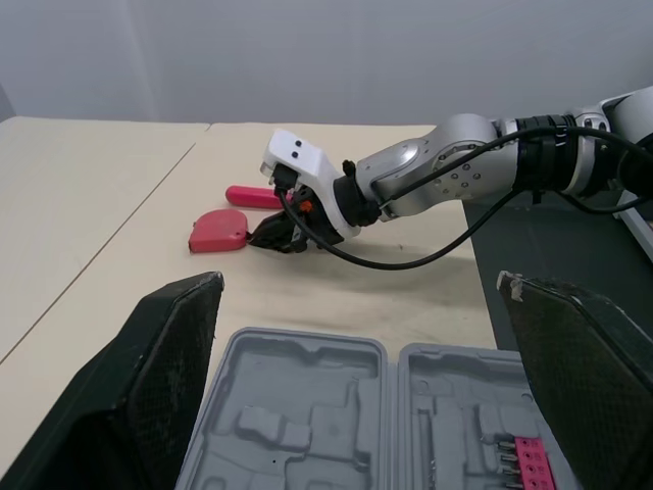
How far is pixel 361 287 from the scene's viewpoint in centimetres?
37.2

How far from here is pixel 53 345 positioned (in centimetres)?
33.7

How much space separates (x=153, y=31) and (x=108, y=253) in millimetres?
849

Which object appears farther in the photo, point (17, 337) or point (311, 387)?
point (17, 337)

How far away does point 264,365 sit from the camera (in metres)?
0.30

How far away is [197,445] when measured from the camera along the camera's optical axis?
0.25 meters

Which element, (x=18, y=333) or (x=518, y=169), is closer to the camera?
(x=518, y=169)

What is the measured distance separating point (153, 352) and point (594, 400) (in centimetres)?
7.4

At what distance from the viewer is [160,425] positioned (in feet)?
0.21

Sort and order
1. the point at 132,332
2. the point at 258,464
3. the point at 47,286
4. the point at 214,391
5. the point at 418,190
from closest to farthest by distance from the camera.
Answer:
the point at 132,332 → the point at 258,464 → the point at 214,391 → the point at 418,190 → the point at 47,286

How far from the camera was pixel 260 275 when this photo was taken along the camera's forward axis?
0.39m

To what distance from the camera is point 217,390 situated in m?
0.28

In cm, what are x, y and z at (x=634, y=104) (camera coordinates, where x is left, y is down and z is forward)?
(-21.2, -9.8, 27.5)

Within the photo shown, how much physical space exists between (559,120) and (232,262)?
12.23 inches

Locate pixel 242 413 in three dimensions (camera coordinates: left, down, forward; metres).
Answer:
(0.056, 0.111, 0.266)

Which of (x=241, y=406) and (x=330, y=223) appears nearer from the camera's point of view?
(x=241, y=406)

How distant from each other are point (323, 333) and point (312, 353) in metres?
0.02

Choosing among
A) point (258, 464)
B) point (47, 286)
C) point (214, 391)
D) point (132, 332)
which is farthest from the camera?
point (47, 286)

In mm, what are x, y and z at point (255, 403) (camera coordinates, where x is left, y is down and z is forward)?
(50, 109, 277)

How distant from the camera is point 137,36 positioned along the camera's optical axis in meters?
1.06

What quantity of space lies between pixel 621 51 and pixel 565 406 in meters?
1.10

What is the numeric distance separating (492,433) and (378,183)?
197 mm

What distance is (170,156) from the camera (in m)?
0.61
